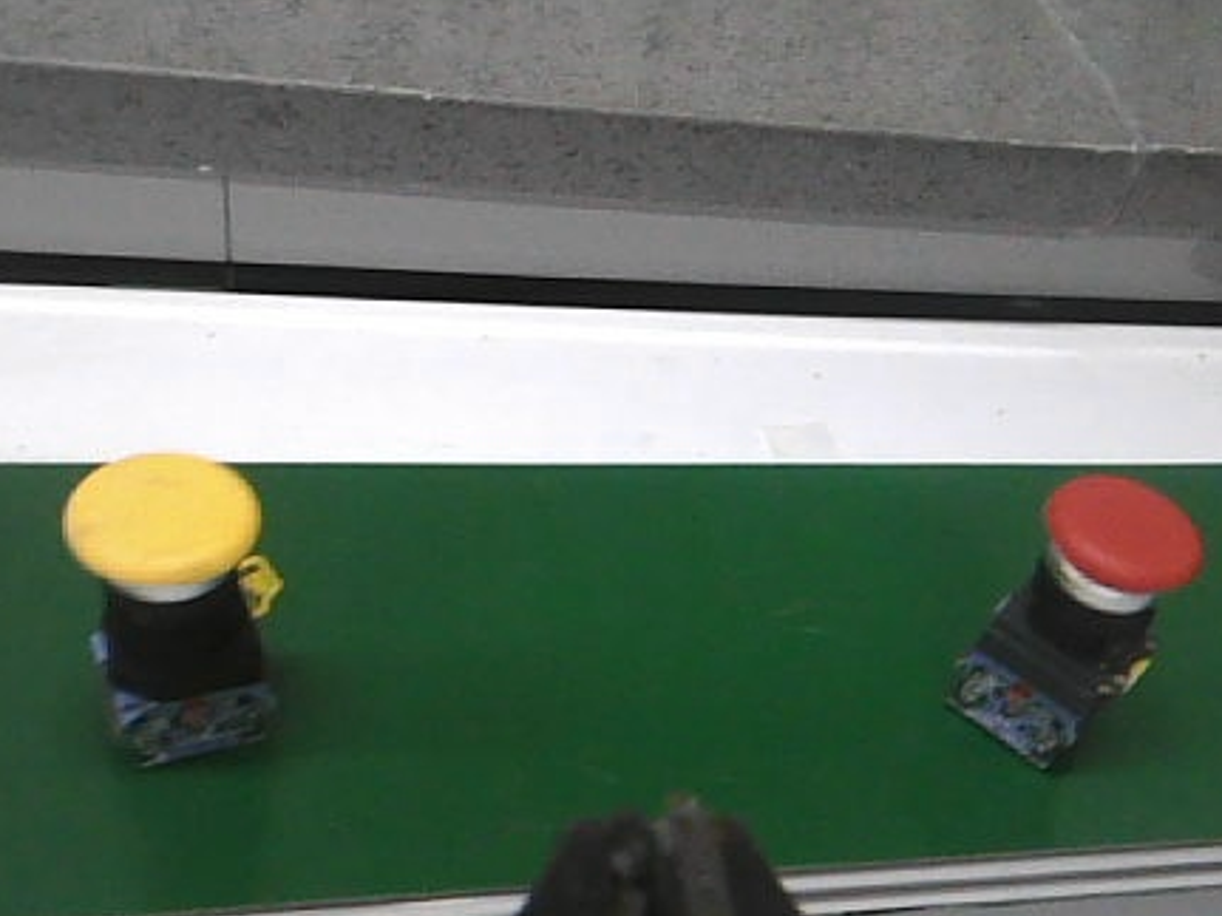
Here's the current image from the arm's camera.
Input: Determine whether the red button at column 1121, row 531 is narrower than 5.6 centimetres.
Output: Yes.
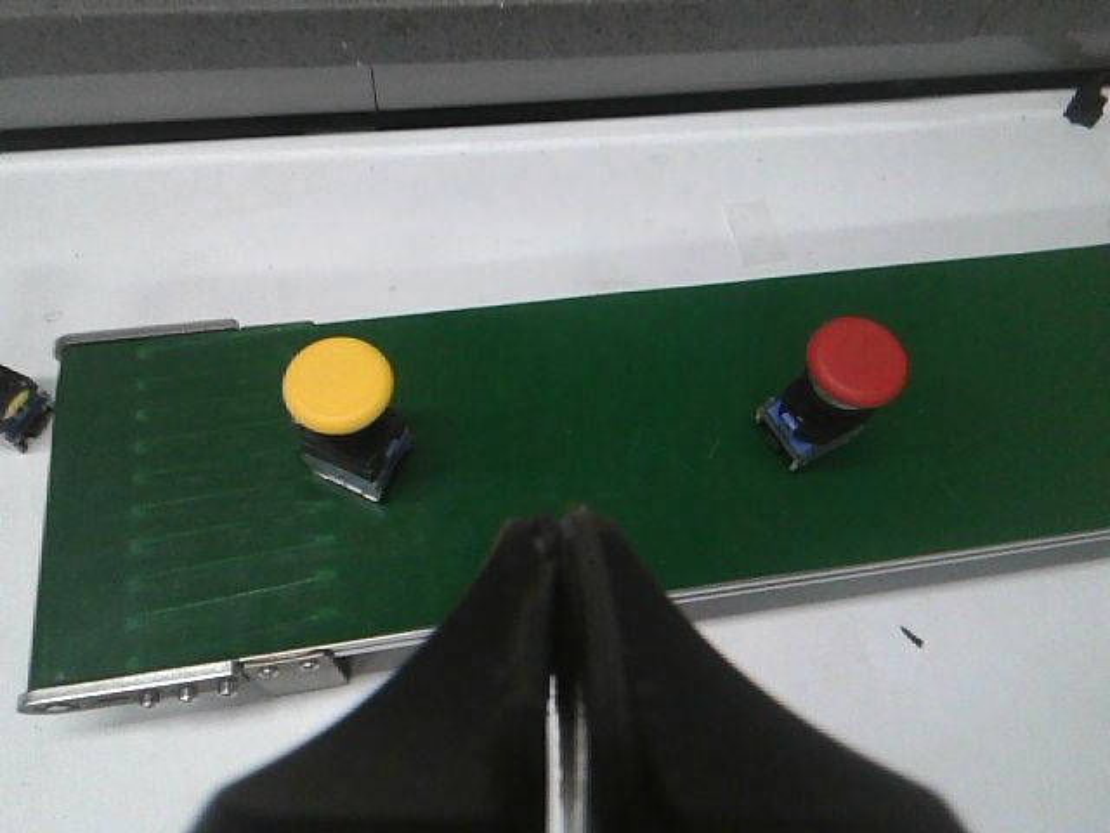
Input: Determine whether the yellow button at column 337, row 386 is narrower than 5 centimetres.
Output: Yes.
